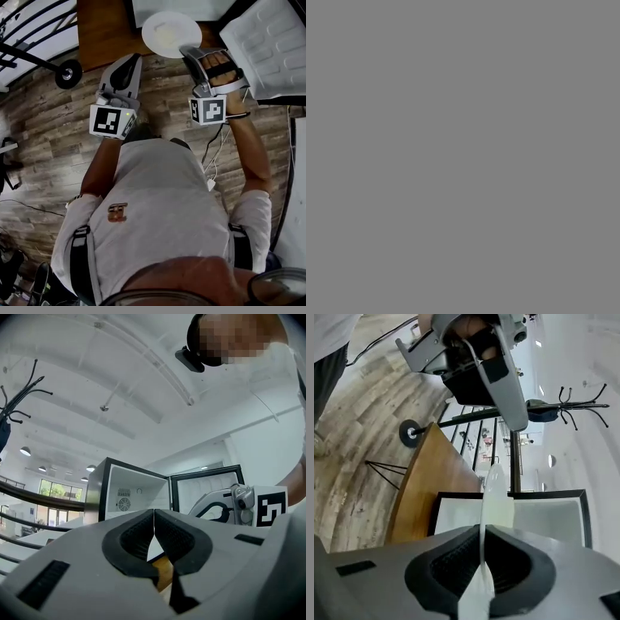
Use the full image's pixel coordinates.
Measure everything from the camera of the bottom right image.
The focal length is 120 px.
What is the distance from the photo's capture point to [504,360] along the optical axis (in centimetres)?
8.6

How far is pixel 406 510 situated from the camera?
0.383m

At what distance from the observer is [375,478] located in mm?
1007

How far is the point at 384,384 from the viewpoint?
3.417 ft

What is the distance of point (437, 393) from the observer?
1.813 meters

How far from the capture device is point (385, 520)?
1046 millimetres

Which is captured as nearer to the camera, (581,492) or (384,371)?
(581,492)

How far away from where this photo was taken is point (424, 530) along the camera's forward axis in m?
0.425

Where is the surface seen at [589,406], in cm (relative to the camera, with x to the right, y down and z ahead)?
(91.3, -45.5, 59.9)

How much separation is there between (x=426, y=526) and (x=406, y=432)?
3.942 ft

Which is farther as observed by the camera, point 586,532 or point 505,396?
point 586,532

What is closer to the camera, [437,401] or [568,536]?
[568,536]

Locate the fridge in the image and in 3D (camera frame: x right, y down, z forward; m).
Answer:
(546, 522), at (0.221, 0.160, 0.290)

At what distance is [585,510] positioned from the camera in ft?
0.814

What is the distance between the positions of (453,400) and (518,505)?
83.65 inches

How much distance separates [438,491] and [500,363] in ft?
1.665

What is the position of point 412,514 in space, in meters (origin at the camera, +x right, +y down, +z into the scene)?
(-0.188, 0.161, 0.399)

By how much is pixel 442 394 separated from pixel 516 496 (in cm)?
217.6
